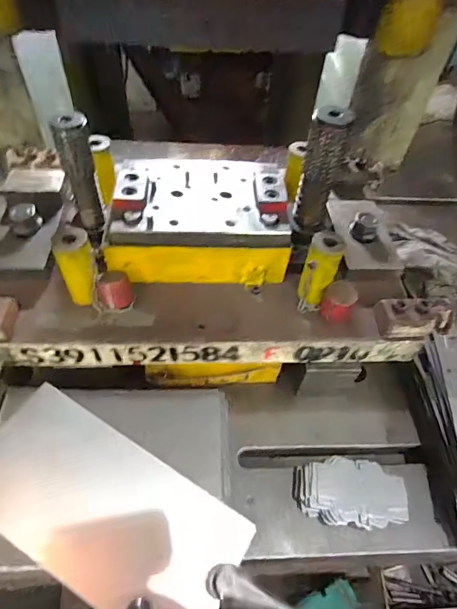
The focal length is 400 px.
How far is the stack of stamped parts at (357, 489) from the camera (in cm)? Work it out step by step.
Edge pixels: (292, 486), (408, 500)
Actual size ~ 14.3 cm
Size in the image = sqrt((408 - 292)**2 + (500 - 486)**2) = 117 px
Depth = focal length * actual size / size in the image = 400 * 14.3 / 117 = 48.9 cm
